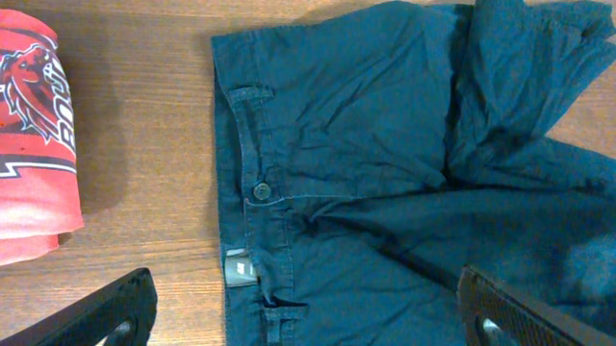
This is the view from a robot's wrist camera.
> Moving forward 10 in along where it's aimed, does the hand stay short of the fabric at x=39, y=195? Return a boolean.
False
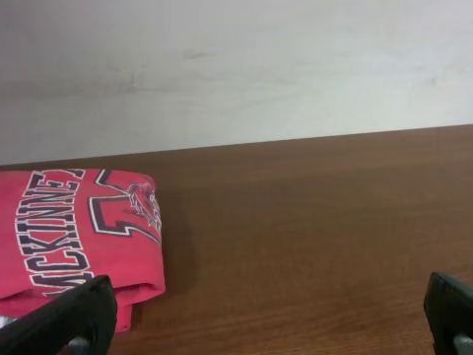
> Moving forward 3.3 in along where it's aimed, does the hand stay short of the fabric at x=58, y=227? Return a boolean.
True
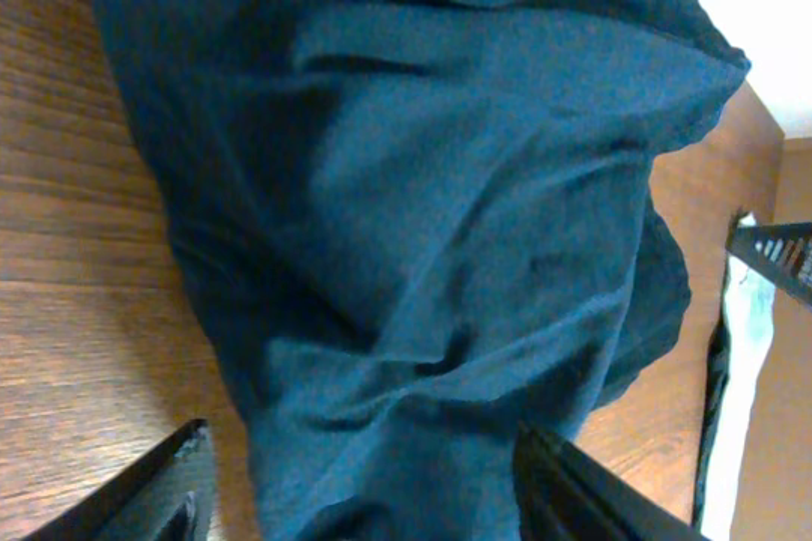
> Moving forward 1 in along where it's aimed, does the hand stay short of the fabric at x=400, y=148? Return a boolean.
True
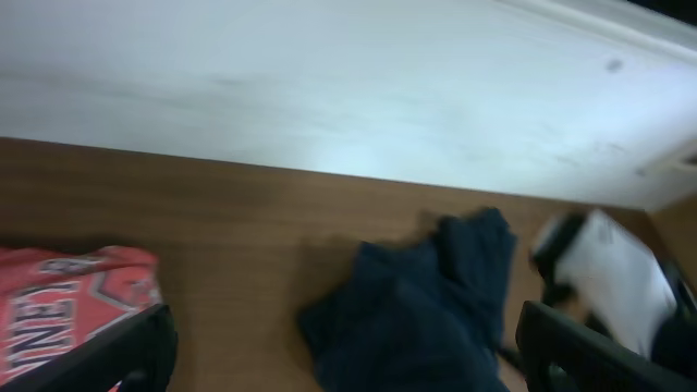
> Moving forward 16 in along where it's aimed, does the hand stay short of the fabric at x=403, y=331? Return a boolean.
False
